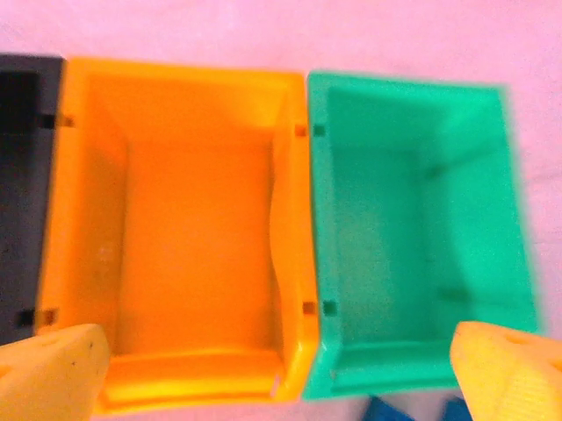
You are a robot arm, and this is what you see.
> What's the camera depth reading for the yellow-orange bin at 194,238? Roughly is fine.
Approx. 23 centimetres.
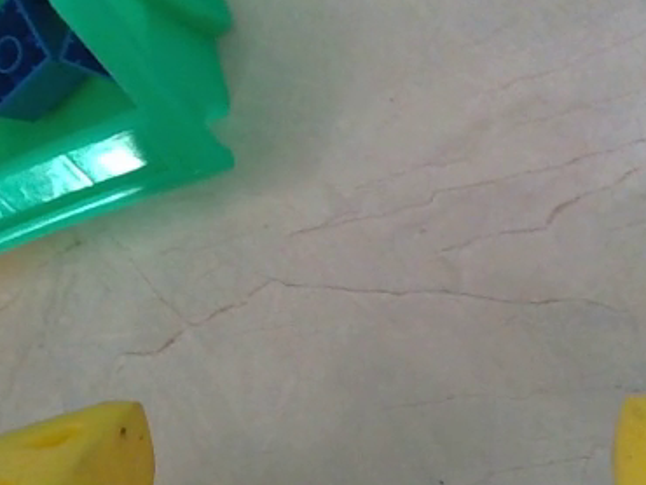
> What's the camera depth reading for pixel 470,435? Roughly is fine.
Approx. 20 centimetres.
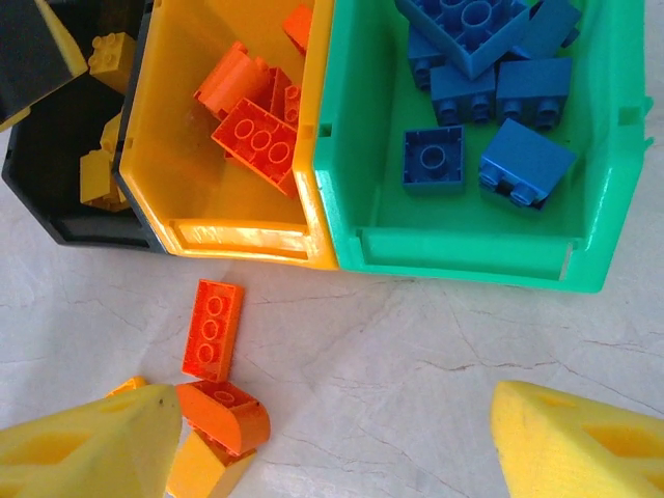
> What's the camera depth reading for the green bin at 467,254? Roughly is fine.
Approx. 19 centimetres.
